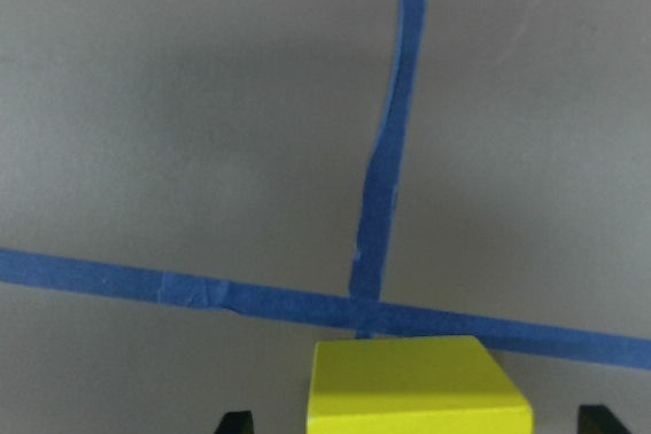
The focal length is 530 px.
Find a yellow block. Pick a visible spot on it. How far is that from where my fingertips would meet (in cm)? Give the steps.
Where the fingertips would meet: pixel (411, 419), depth ~ 16.0 cm
Yellow block: pixel (419, 419), depth ~ 11.4 cm
Ahead = object depth - fingertip depth = 11.4 - 16.0 = -4.6 cm
Right of the fingertips ~ -0.2 cm
Down from the fingertips ~ -1.7 cm
Total distance = sqrt(ahead**2 + right**2 + down**2) = sqrt((-4.6)**2 + (-0.2)**2 + (-1.7)**2) = 4.9 cm
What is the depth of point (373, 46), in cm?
15.4
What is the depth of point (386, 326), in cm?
16.2
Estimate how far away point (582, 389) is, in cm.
16.8
